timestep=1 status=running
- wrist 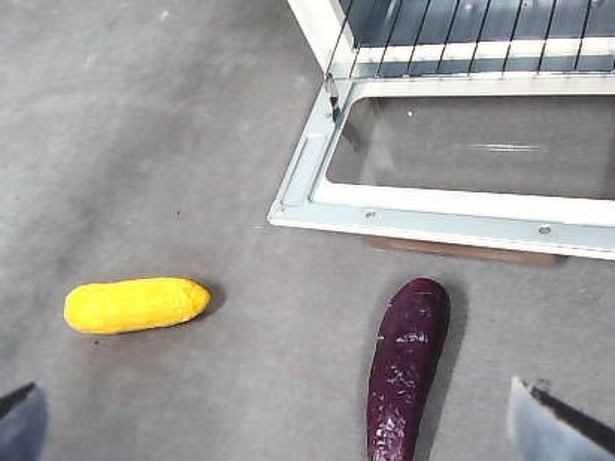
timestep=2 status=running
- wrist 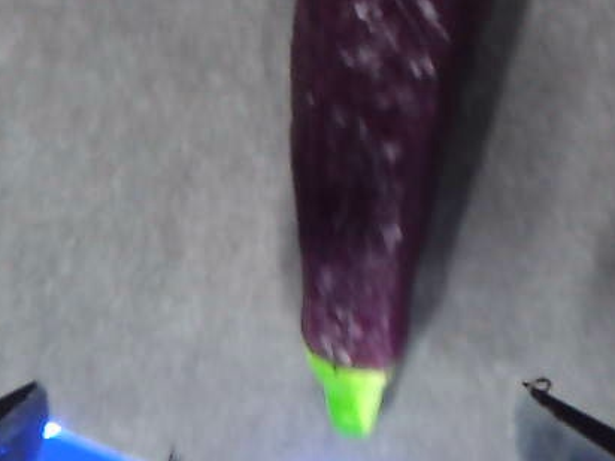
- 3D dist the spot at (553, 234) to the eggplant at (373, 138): 5.4 cm.
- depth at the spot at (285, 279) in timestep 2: 18.8 cm.
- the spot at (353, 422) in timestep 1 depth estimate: 46.5 cm.
